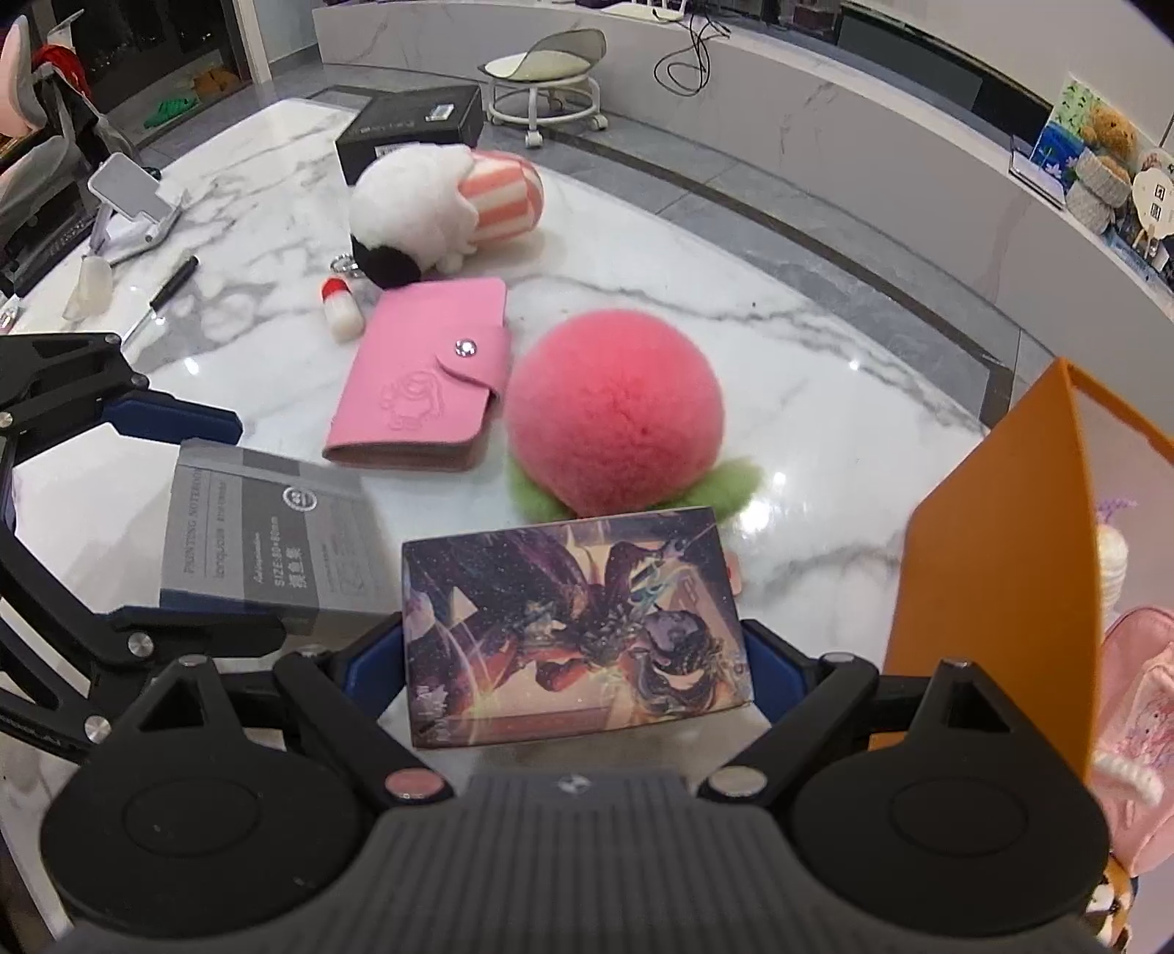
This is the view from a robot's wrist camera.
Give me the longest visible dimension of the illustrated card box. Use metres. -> 0.075m.
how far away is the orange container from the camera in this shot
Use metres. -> 0.142m.
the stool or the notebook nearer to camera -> The notebook.
